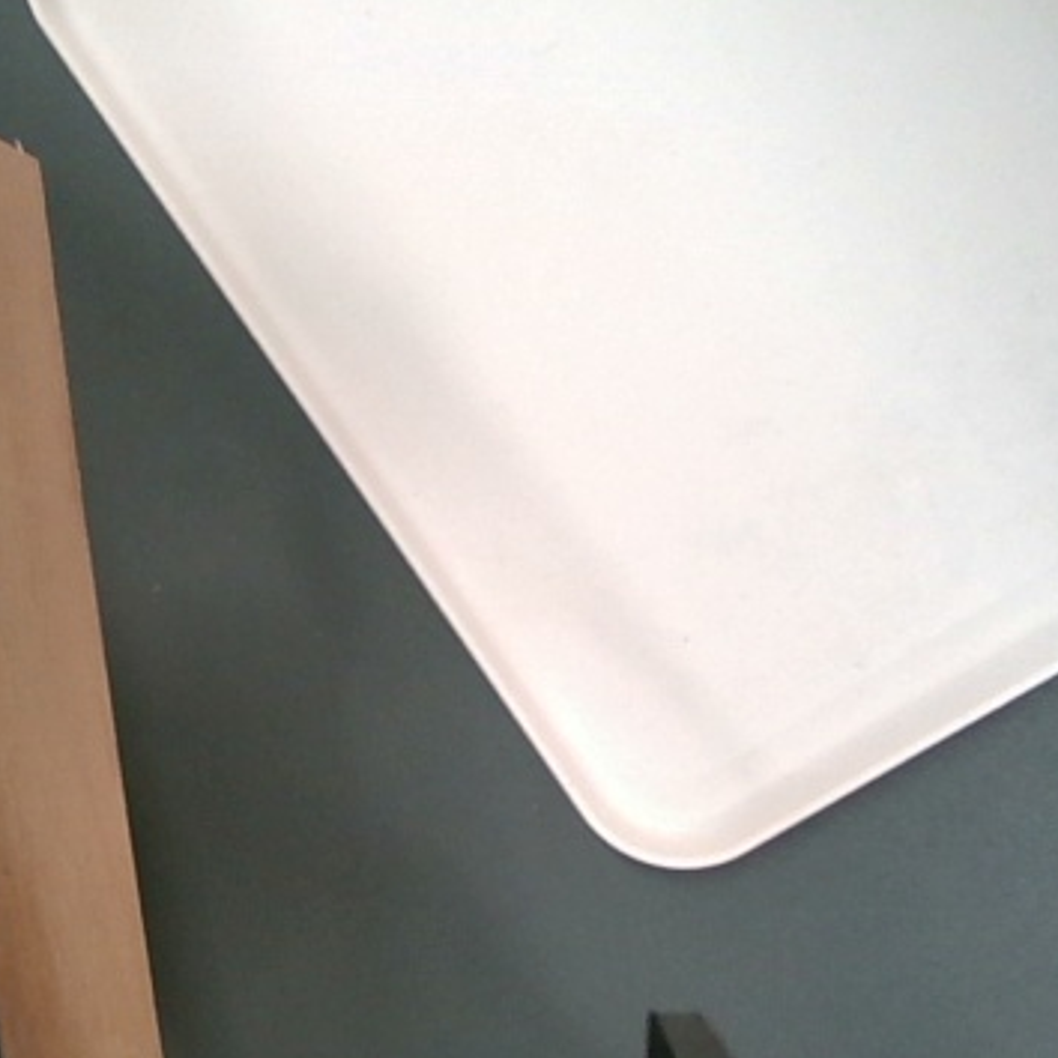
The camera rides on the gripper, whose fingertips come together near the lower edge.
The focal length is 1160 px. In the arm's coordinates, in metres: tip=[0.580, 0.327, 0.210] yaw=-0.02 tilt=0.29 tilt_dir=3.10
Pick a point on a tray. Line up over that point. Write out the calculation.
Tray: pixel (790, 309)
Where the gripper would land: (545, 718)
Offset right in the image: about 0.072 m
Offset up in the image: about 0.123 m
Image right, in the arm's axes = (cos(yaw), sin(yaw)) = (cos(-0.02), sin(-0.02)) = (1.000, -0.020)
Image up, in the arm's axes = (-sin(yaw), cos(yaw)) = (0.020, 1.000)
Move = offset right * image right + offset up * image up = 0.072 * (1.000, -0.020) + 0.123 * (0.020, 1.000) = (0.074, 0.122) m
New position = tip + move = (0.580, 0.327) + (0.074, 0.122) = (0.654, 0.449) m
Distance to move = sqrt(0.074^2 + 0.122^2) = 0.143 m
Already lined up (within 0.02 m)? 0.143 >= 0.02, so no
